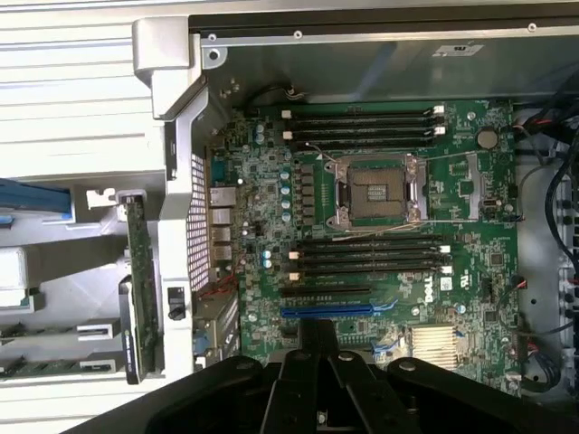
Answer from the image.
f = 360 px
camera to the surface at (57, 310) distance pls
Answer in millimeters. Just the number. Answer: 372
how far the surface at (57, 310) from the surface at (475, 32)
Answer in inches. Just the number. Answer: 17.6
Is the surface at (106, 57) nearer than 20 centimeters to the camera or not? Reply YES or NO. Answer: NO.
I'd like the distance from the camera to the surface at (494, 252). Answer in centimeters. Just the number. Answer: 35.5
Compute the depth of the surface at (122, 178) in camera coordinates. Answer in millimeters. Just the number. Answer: 372
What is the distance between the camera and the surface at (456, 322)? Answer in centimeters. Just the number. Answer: 35.7
